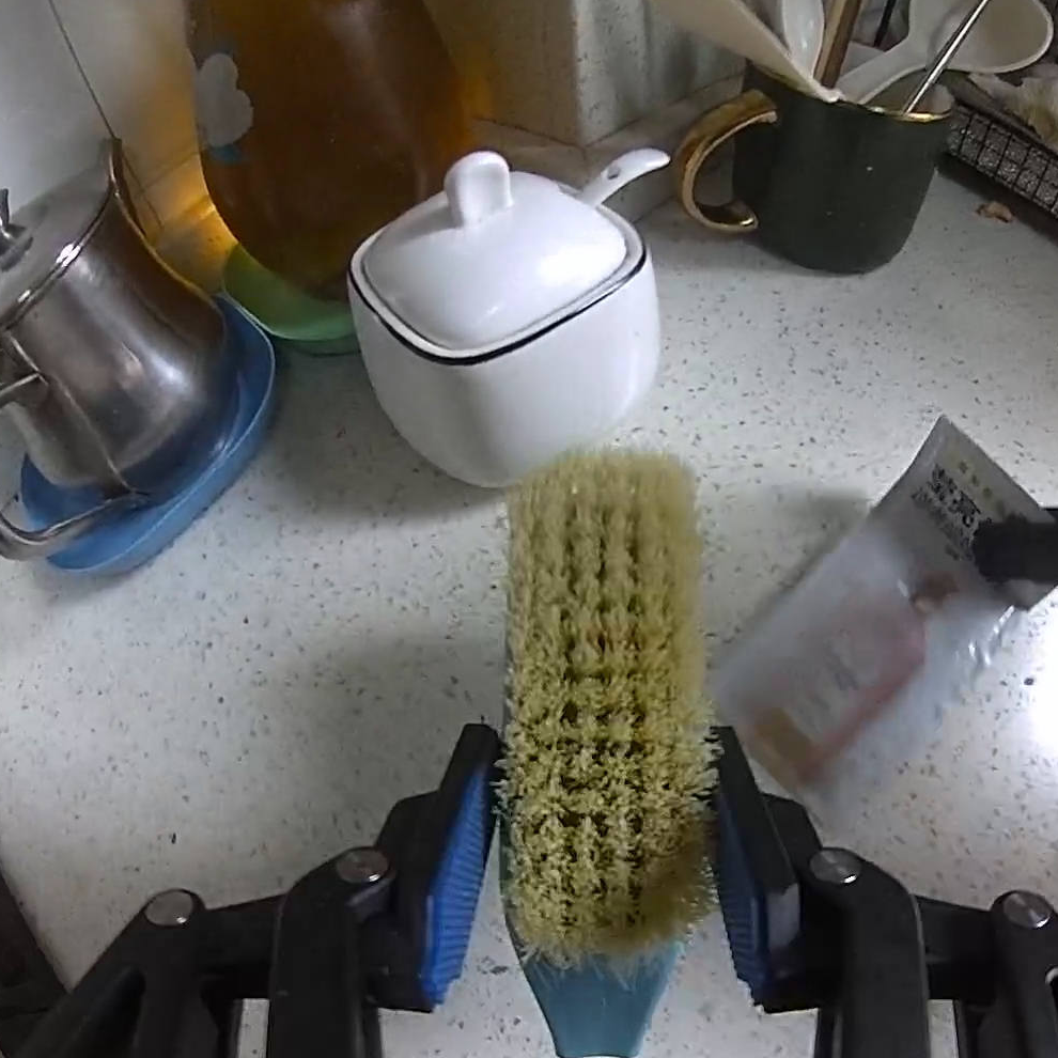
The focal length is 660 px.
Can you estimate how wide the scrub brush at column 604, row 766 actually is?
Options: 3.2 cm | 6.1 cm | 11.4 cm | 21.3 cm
3.2 cm
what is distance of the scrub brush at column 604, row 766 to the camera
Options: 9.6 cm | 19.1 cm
9.6 cm
